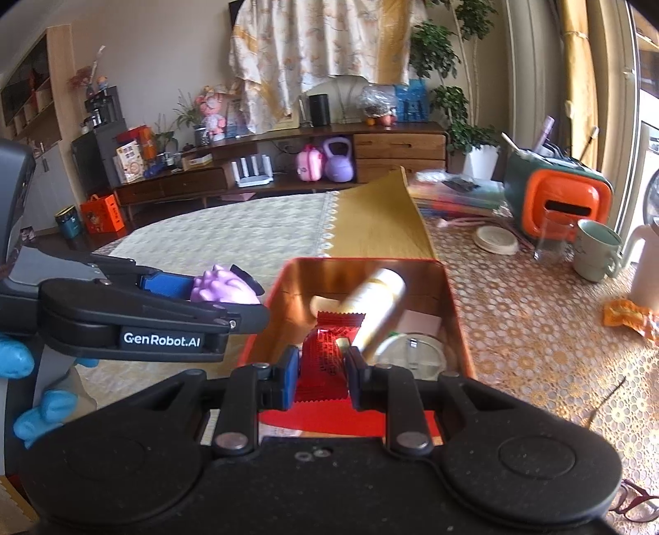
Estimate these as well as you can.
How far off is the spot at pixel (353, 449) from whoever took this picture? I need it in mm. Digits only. 55
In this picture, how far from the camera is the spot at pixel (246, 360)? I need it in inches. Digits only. 9.5
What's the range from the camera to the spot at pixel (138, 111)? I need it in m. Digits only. 1.969
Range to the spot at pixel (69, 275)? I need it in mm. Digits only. 129
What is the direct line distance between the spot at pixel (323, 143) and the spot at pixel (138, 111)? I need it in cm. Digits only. 172.4
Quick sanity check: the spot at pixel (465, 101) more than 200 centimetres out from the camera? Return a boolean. False
